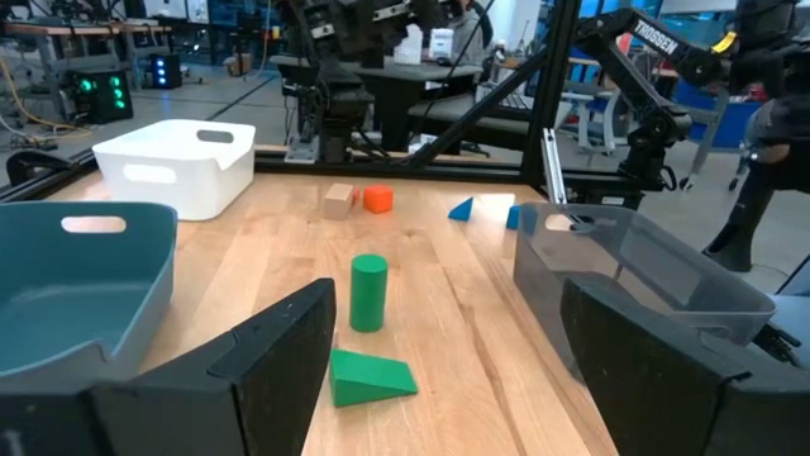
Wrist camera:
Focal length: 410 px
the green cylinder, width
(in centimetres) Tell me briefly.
2.8 cm wide.

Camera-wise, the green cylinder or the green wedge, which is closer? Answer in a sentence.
The nearer one is the green wedge.

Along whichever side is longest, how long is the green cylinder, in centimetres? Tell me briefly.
6.5 cm or so.

